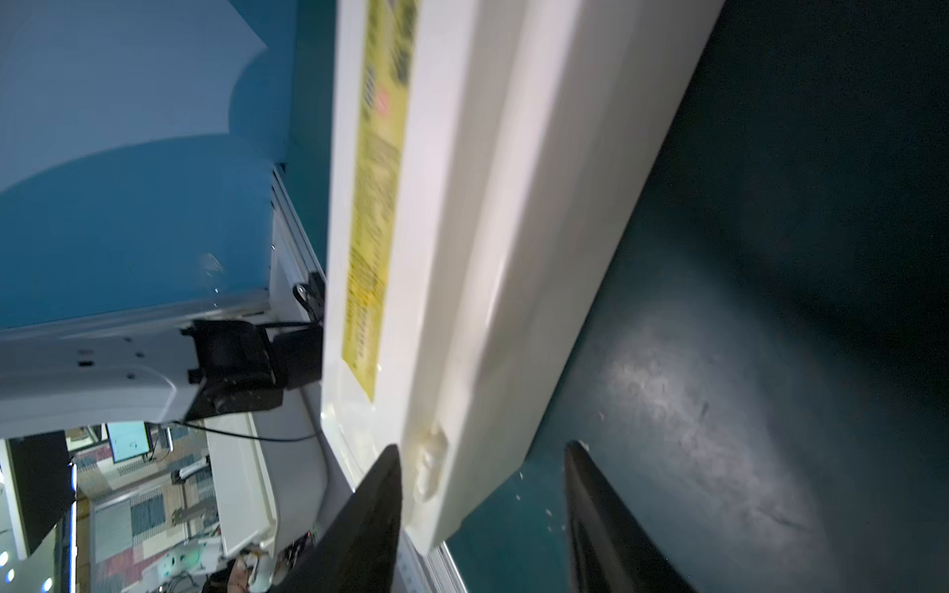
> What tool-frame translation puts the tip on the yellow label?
Left 23 millimeters; up 105 millimeters; forward 44 millimeters.
